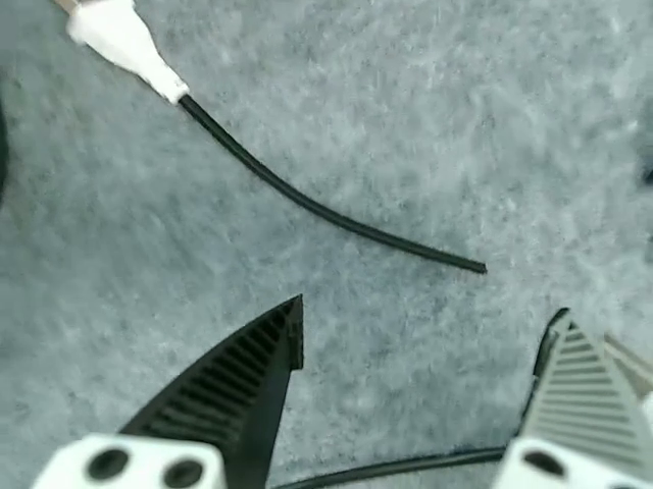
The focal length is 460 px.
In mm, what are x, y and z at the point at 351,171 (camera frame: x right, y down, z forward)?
(9, -27, 170)

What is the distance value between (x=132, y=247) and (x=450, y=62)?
0.138 m

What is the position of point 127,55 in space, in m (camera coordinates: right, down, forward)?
(-0.068, -0.064, 0.157)

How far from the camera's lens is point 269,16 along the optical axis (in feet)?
0.533

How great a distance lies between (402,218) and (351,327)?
0.048 meters

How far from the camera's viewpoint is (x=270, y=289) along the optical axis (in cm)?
18.2

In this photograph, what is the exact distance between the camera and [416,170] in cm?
16.8

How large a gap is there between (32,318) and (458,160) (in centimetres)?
18.5

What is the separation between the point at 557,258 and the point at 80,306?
0.190 m

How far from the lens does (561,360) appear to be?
9.9 cm

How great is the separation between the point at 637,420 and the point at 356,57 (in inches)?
5.27

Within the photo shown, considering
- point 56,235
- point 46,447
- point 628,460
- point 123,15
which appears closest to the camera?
point 628,460

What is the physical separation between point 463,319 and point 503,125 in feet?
0.239

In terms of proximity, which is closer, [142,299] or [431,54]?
[431,54]

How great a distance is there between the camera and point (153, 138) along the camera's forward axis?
175 mm

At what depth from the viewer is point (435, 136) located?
165mm

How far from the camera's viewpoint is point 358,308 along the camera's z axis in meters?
0.180

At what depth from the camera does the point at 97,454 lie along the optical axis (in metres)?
0.073

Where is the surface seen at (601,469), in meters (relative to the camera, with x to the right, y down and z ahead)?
(0.042, 0.034, 0.070)

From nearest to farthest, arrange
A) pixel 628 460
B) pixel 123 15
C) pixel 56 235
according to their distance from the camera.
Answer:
pixel 628 460 → pixel 123 15 → pixel 56 235

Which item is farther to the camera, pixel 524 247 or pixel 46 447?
pixel 46 447

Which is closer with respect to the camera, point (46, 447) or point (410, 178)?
point (410, 178)

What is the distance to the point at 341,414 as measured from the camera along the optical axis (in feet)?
0.627
